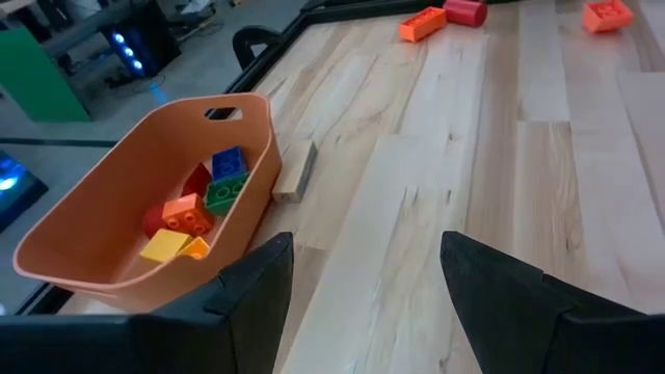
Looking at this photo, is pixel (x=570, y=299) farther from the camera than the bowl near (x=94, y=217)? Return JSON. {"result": false}
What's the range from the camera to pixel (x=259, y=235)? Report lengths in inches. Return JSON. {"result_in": 11.9}
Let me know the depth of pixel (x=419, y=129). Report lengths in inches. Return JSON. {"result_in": 13.8}
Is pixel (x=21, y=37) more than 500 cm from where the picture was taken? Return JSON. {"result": false}
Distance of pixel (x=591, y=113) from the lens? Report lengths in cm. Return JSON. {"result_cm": 30.5}
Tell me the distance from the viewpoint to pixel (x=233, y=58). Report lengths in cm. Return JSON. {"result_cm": 282.8}
